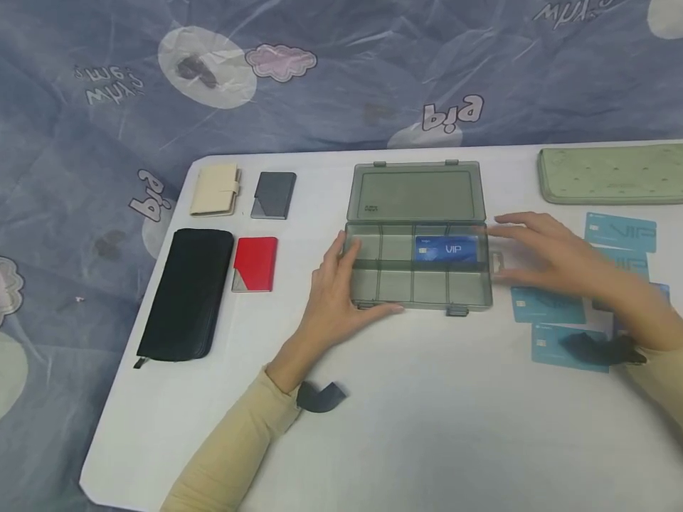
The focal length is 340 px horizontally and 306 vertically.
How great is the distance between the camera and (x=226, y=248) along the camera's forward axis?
540 millimetres

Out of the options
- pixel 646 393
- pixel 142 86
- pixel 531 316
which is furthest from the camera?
pixel 142 86

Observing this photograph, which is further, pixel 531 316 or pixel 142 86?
pixel 142 86

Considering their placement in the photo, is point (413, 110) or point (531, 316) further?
point (413, 110)

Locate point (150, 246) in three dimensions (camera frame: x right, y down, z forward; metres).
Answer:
(-0.335, -0.019, 0.603)

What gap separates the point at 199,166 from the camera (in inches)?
24.87

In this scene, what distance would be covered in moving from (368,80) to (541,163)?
293mm

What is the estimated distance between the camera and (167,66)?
47.2cm

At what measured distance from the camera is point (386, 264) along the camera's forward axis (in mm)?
489

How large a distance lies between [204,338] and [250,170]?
33.2 centimetres

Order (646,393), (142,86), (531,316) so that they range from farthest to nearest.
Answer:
1. (142,86)
2. (531,316)
3. (646,393)

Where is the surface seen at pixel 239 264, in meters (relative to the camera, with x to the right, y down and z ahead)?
(-0.159, 0.014, 0.532)

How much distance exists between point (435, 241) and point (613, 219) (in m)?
0.246

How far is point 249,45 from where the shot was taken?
44.2 cm

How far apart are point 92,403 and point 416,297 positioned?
48.5 cm

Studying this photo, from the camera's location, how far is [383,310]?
0.428m

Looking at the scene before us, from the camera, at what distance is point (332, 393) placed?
415 millimetres

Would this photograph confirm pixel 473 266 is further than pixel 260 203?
No

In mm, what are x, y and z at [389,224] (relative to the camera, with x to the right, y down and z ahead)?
(72, -52, 505)

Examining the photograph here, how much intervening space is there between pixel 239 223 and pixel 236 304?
0.512 feet

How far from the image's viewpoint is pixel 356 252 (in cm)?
45.0

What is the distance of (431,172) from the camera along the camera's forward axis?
1.756 feet

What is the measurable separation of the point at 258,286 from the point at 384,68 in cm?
38.5
